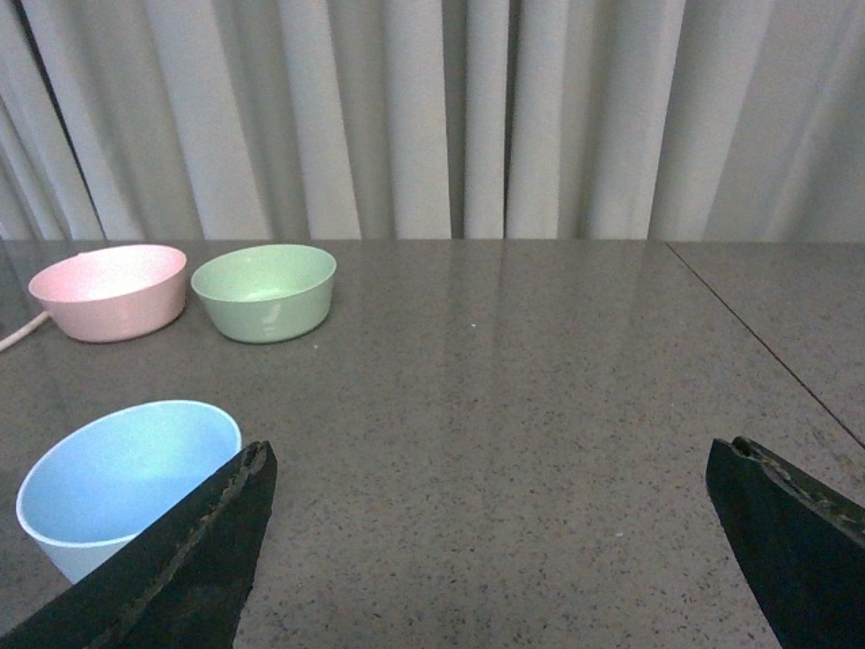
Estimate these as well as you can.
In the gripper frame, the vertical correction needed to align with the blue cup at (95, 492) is 10.7 cm down.
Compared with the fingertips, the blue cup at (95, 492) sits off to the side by 15.5 cm left.
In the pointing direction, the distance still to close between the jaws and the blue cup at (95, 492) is 8.9 cm.
